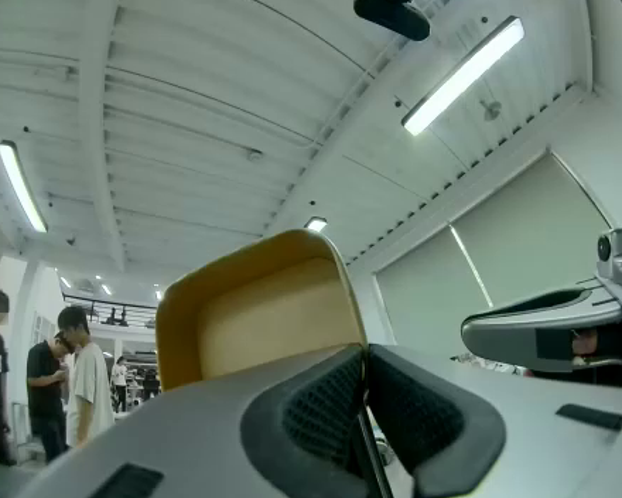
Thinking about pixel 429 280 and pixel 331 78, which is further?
pixel 429 280

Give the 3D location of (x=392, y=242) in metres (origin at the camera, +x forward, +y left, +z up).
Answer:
(3.670, -1.465, 0.115)

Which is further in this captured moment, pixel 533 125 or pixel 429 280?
pixel 429 280

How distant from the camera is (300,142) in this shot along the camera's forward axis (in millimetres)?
2066

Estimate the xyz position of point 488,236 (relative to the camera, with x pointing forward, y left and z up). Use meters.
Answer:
(2.422, -2.563, 0.171)

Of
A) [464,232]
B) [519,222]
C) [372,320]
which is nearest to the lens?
[519,222]

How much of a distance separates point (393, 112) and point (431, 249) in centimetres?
239.1

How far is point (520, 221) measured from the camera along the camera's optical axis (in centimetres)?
203.0

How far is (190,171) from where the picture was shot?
2.394 metres

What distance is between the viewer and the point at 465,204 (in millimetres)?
2668

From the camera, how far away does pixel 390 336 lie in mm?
3601

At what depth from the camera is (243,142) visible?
6.821 ft

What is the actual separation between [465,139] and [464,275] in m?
2.003

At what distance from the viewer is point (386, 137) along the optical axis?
194.2 cm

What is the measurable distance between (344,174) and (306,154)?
51.0cm

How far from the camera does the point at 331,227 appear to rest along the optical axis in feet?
10.854

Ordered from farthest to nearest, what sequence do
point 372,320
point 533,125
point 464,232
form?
point 372,320
point 464,232
point 533,125

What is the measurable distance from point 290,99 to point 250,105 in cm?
36.2

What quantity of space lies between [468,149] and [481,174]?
1.662 feet

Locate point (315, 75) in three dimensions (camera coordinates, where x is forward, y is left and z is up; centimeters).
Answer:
(149.1, 2.9, 142.4)

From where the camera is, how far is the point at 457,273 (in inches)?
109.80

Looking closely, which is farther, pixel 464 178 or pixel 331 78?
pixel 464 178

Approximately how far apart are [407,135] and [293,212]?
5.930 feet
